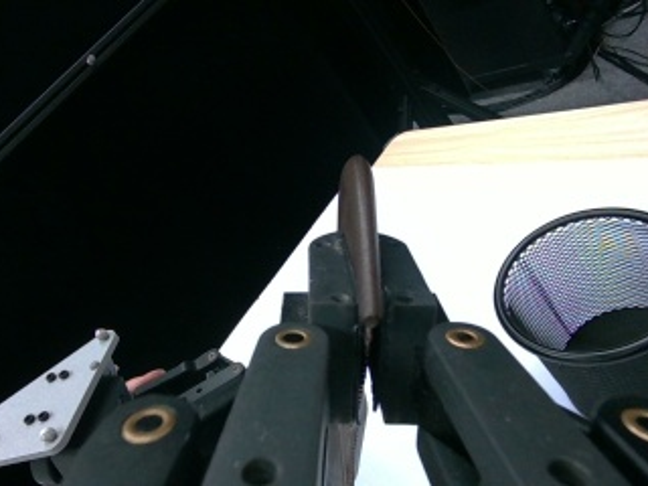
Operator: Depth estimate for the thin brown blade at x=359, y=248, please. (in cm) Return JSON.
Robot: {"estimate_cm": 9.3}
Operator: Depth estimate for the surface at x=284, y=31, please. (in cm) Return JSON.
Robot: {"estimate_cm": 135.1}
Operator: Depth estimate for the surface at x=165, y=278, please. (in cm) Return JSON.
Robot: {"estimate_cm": 120.3}
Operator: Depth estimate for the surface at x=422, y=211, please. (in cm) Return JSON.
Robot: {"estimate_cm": 49.7}
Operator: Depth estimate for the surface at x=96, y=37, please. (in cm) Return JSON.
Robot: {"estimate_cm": 102.4}
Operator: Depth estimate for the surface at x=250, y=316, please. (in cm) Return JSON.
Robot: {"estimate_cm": 58.7}
